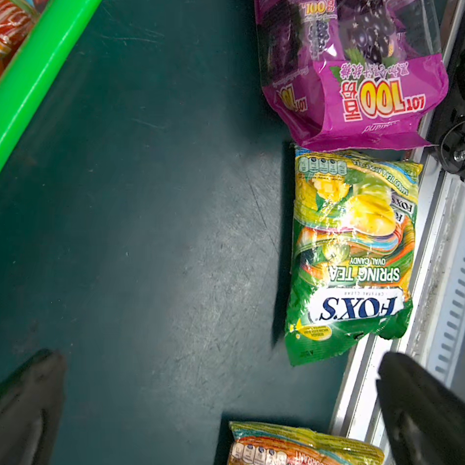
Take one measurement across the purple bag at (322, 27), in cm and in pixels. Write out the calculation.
Real size ≈ 14.2 cm
Endpoints: (257, 33), (436, 17)
Size in the image = √((436 - 257)² + (33 - 17)²) = 180 px
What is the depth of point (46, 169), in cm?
21.9
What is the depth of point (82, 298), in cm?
22.4
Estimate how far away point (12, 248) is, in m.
0.21
